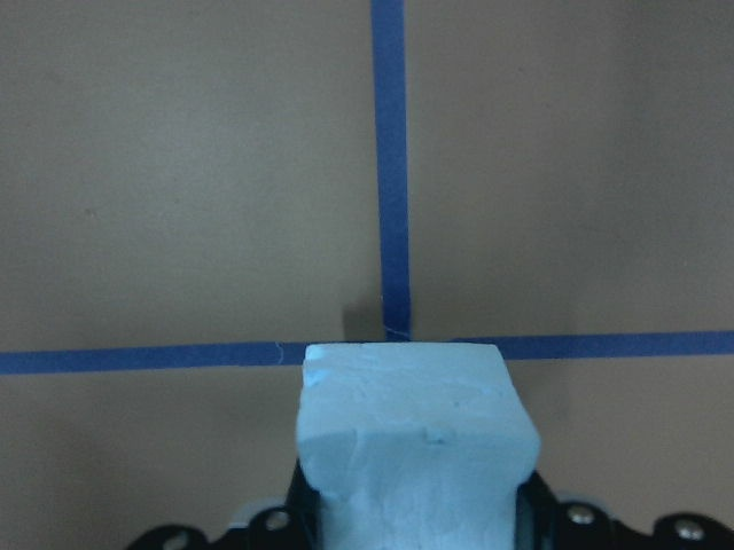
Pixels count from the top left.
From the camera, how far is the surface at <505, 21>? 16.3 cm
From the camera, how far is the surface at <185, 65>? 17.0 cm
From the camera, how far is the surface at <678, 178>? 17.8 cm
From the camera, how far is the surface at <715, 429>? 21.1 cm
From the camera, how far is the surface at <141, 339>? 20.4 cm
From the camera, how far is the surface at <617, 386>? 20.5 cm
